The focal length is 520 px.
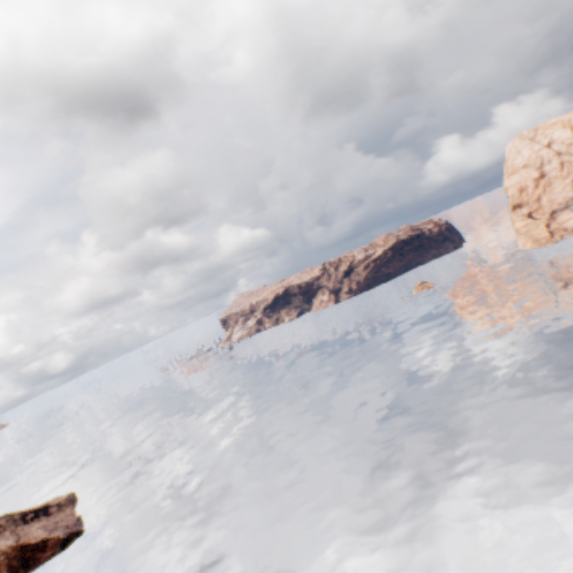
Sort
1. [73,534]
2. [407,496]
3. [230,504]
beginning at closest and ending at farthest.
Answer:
[407,496]
[230,504]
[73,534]

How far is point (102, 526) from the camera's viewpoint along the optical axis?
7229 centimetres

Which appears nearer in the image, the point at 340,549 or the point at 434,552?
the point at 434,552

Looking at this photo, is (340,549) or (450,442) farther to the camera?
(450,442)

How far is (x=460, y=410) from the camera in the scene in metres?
65.0

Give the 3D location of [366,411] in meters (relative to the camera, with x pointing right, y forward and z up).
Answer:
(10.56, 76.27, -18.14)

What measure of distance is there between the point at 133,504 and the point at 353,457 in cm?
3636

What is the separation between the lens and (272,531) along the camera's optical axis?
175 feet

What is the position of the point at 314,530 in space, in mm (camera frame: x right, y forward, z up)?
(2253, 50908, -23752)

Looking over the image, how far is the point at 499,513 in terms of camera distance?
43.7 metres

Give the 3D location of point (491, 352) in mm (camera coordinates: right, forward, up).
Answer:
(28354, 80244, -9760)

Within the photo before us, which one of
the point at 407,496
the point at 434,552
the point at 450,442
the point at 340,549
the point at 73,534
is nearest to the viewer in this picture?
the point at 434,552

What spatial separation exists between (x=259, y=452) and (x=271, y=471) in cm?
883

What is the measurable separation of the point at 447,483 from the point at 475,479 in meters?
2.41

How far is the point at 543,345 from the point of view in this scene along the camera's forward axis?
74.9 m

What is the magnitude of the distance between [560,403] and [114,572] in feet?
170

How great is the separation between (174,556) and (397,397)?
37592 millimetres

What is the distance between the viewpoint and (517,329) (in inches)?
3364

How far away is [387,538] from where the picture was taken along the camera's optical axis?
45.6m

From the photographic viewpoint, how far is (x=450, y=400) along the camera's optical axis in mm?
68772

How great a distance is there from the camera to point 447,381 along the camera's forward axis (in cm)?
7570

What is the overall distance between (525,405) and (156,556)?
44.0 meters

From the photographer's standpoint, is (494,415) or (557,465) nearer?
(557,465)
